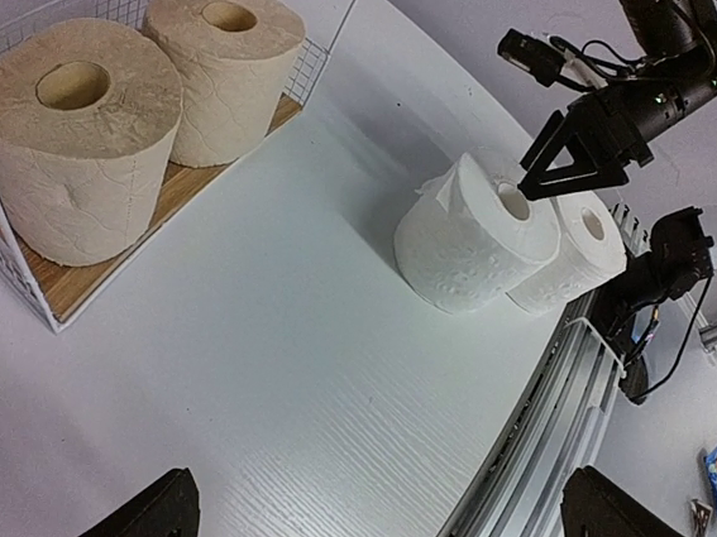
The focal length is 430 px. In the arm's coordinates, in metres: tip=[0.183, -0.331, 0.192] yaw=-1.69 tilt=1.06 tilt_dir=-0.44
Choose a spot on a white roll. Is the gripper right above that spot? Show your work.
White roll: pixel (472, 240)
Spot straight below the gripper: (234, 497)
Error right in the image ≈ 0.129 m
Error up in the image ≈ 0.180 m
Image right, in the arm's axes = (cos(yaw), sin(yaw)) = (cos(-1.69), sin(-1.69)) = (-0.119, -0.993)
Image up, in the arm's axes = (-sin(yaw), cos(yaw)) = (0.993, -0.119)
Move = error right × image right + error up × image up = 0.129 × (-0.119, -0.993) + 0.180 × (0.993, -0.119) = (0.163, -0.150) m
Goal = tip + move = (0.183, -0.331) + (0.163, -0.150) = (0.346, -0.481) m
Distance to move = √(0.163² + (-0.150)²) = 0.222 m
Lined up (within 0.02 m)? 0.222 ≥ 0.02, so no
